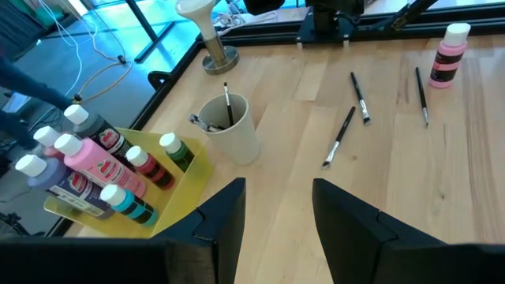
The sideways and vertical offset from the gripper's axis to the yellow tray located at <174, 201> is 0.13 meters to the left and 0.15 meters down.
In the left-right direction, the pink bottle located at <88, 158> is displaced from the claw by 0.26 meters to the left.
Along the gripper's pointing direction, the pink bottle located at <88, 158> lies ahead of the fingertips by 0.25 meters.
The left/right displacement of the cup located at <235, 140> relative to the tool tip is 0.04 meters to the left.
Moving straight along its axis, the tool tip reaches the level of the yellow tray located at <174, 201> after 0.22 meters.
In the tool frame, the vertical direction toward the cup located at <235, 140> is down.
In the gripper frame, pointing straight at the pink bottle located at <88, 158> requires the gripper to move down.
